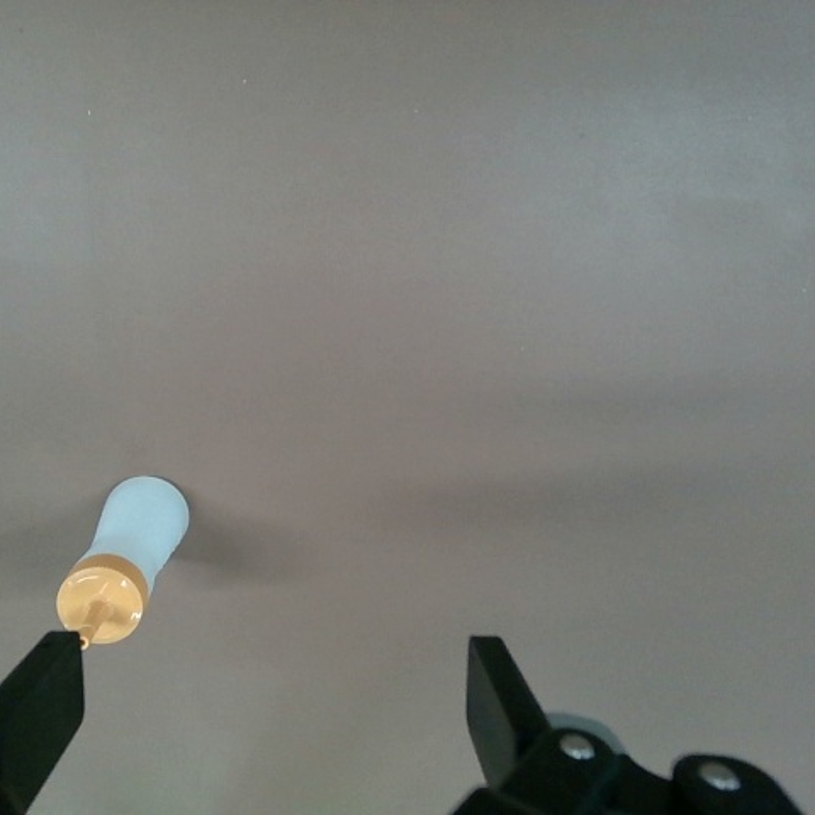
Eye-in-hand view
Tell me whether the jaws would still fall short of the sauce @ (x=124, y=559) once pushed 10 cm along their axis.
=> Yep.
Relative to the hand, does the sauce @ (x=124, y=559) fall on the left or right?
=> Left.
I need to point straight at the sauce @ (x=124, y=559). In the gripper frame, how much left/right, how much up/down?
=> 11.4 cm to the left, 6.5 cm down.
